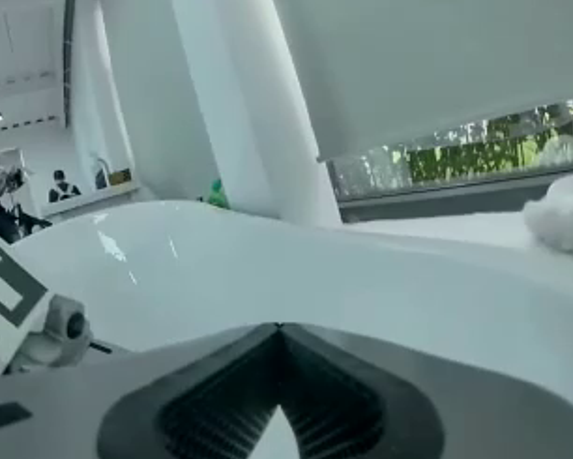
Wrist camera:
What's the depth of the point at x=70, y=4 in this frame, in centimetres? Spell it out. One hundred fifty-five centimetres.
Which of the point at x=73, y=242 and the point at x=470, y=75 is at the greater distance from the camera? The point at x=73, y=242.
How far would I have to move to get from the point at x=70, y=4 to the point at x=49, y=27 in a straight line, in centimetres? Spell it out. Fifty-three centimetres.
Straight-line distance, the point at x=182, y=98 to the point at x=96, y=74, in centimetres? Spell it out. One hundred sixteen centimetres.
